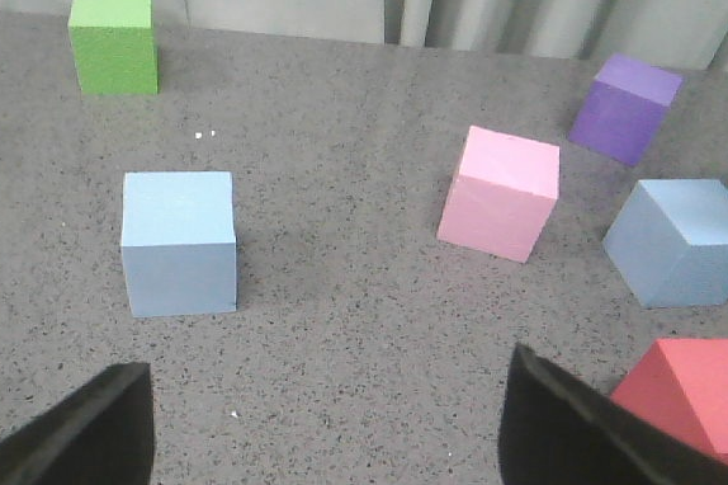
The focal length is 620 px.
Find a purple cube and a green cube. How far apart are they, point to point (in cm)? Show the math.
Purple cube: at (625, 106), depth: about 49.8 cm
Green cube: at (110, 23), depth: about 48.1 cm
Difference across the image: about 40.8 cm
Depth difference = 49.8 - 48.1 = 1.7 cm
Total distance = sqrt(difference across the image^2 + depth difference^2) = sqrt(40.8^2 + 1.7^2) = 40.8 cm
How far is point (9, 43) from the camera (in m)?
0.560
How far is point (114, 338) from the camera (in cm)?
35.2
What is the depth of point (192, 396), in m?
0.330
